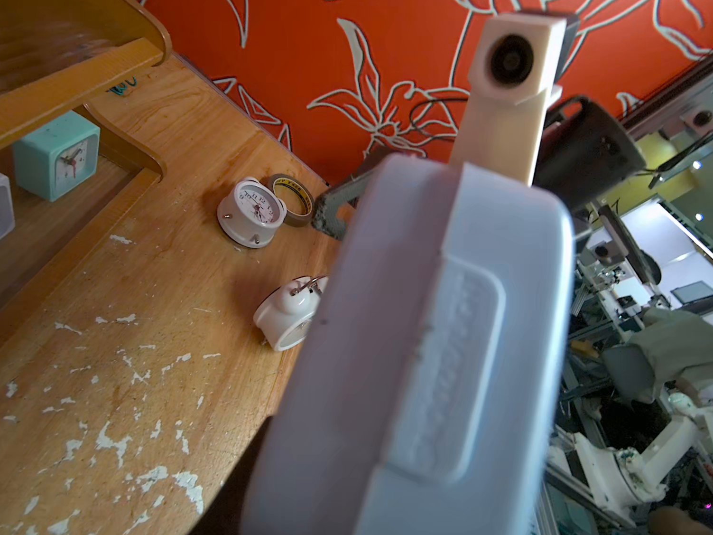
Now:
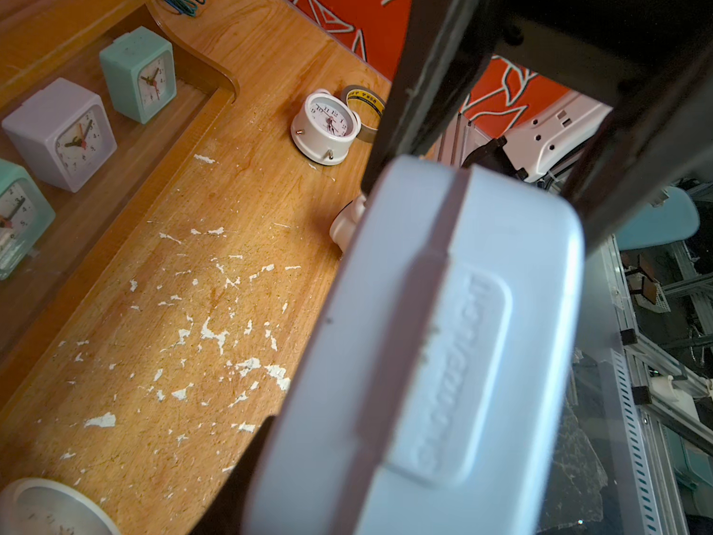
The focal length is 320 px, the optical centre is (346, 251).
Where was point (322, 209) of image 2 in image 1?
[246, 292]
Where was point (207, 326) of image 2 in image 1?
[104, 433]
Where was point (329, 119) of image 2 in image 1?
[257, 206]
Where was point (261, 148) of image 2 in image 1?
[184, 230]
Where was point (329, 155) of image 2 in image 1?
[256, 239]
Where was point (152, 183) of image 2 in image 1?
[55, 267]
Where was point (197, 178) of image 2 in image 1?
[109, 259]
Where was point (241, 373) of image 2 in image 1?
[143, 487]
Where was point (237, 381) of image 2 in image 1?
[137, 498]
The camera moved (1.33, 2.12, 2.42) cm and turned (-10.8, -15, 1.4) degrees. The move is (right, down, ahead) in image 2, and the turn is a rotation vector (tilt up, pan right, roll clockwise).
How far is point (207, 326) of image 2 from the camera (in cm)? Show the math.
In image 1: (104, 433)
Lens distortion: small, but non-square pixels can throw off triangulation
Depth ≈ 29.8 cm
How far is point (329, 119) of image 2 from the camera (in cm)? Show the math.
In image 1: (257, 206)
Lens distortion: small, but non-square pixels can throw off triangulation
Depth ≈ 43.8 cm
